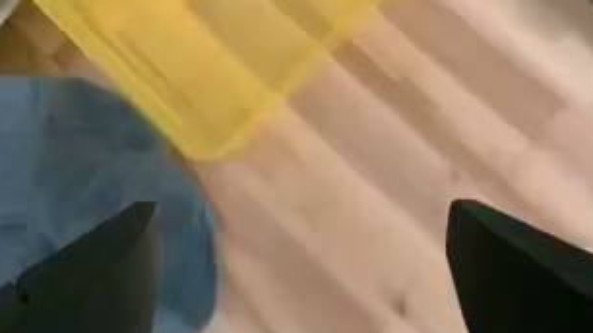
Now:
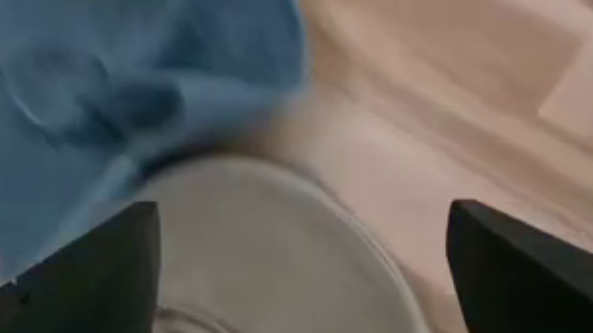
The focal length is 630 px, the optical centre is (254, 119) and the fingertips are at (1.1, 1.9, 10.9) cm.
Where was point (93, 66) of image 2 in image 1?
[41, 241]
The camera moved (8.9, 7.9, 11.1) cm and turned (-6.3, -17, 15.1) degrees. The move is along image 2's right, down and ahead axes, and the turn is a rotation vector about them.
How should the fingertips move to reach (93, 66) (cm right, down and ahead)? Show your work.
In image 1: (41, 241)
Lens distortion: small
Without the rotation = (41, 241) rotated by (6.3, 17, -15.1) degrees = (263, 191)
Parallax in x = 263 - 93 = 170 px
Pixels from centre = 263 - 254 = 9 px
Depth = (focal length * move right - pixels from centre * move ahead) / parallax = (630 * 8.9 - 9 * 11.1) / 170 = (5607 - 99.9) / 170 = 5507.1 / 170 = 32.4 cm
Right of the camera = (x - centre x) * depth / focal length = (93 - 254) * 32.4 / 630 = -8.3 cm
Down from the camera = (y - centre y) * depth / focal length = (66 - 119) * 32.4 / 630 = -2.7 cm
From the fingertips = (right, down, depth) - fingertips = (-8.3, -2.7, 32.4) - (1.1, 1.9, 10.9) = (-9.4, -4.6, 21.5) cm
Between the fingers? no
